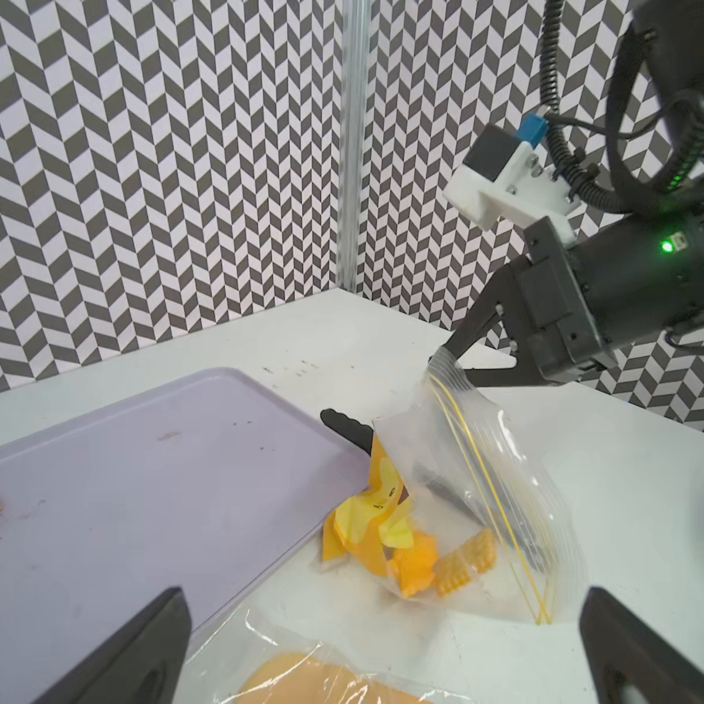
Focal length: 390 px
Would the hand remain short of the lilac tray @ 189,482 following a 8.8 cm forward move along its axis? yes
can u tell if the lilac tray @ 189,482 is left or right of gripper left
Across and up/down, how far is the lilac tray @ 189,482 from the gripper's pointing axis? 15.4 cm to the left, 15.3 cm down
